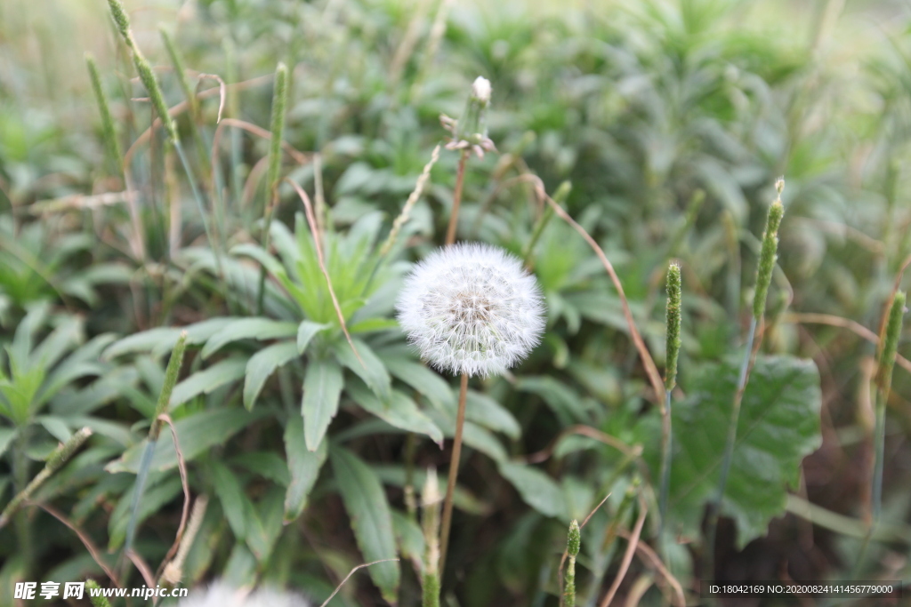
Q1. From the camera, how far is the spot at pixel [867, 211]? No need to be exact. Use a full sentence.
A1. From the viewpoint of this photo, the spot at pixel [867, 211] is 39 centimetres away.

Q2. From the camera, how far is the white fluffy seed near [471, 310]? No need to be exact. Use a full sentence.
A2. From the viewpoint of this photo, the white fluffy seed near [471, 310] is 22 centimetres away.

Q3. From the camera, how far is the tall seed spike near [767, 252]? No need to be exact. Use a full sentence.
A3. From the viewpoint of this photo, the tall seed spike near [767, 252] is 21 centimetres away.

